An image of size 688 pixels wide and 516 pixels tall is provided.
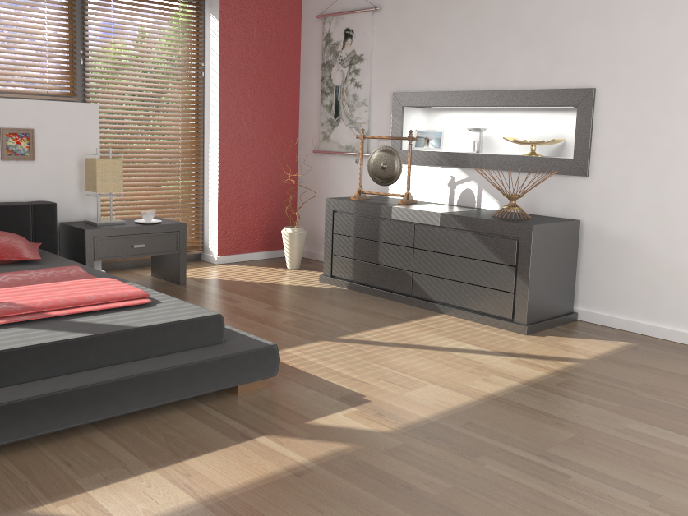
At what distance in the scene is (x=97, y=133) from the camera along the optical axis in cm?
488

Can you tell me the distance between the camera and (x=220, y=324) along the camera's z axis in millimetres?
2999

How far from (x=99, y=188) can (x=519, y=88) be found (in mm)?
2730

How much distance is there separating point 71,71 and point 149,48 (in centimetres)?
64

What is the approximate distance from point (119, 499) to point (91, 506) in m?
0.08

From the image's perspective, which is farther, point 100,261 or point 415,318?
point 100,261

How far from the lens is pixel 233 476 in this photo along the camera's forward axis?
7.44ft

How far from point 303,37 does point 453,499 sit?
183 inches

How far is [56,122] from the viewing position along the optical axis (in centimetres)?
469

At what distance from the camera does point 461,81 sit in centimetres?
487

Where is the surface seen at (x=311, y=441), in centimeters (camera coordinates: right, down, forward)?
(-11, 63, 254)

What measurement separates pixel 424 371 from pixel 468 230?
122cm

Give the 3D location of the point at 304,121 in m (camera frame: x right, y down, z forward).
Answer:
(-0.33, -1.15, 6.10)

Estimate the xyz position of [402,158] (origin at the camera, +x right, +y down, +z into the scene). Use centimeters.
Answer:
(43, -72, 530)

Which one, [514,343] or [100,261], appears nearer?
[514,343]

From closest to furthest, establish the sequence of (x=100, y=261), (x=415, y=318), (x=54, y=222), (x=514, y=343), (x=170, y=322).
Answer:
(x=170, y=322) < (x=514, y=343) < (x=415, y=318) < (x=54, y=222) < (x=100, y=261)

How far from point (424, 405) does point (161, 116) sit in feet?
11.7

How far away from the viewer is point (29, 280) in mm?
3377

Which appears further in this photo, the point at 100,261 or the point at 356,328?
the point at 100,261

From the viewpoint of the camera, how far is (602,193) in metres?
4.20

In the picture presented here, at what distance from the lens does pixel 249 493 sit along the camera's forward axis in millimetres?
2168

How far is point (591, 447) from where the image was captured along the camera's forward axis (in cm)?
256

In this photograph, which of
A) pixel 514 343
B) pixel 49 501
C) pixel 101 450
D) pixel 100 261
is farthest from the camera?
pixel 100 261
